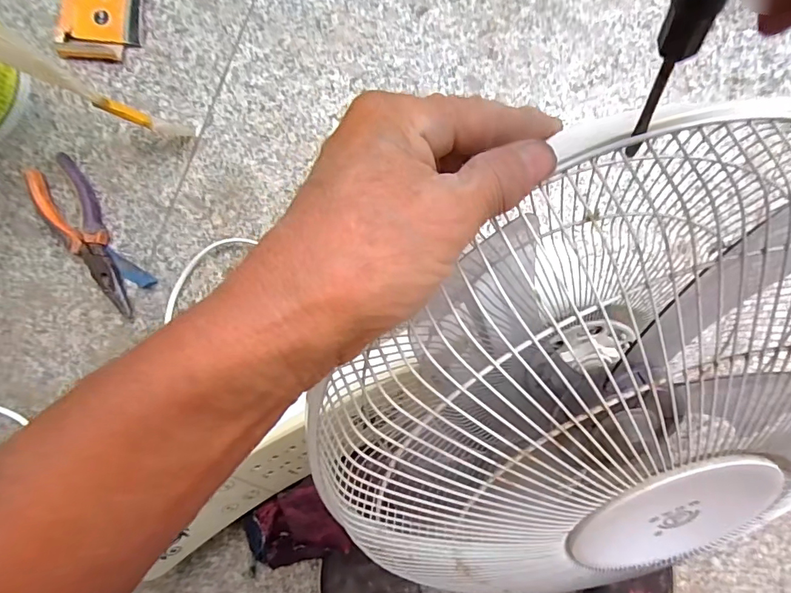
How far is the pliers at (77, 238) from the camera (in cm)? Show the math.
Opposite edges: (43, 174), (122, 316)
Actual span parallel to the image plane ≈ 17.4 cm
Span in the image = √((122 - 43)² + (316 - 174)²) = 162 px
Focal length ≈ 440 px
Depth = focal length · actual span / span in the image = 440 · 17.4 / 162 = 47.3 cm
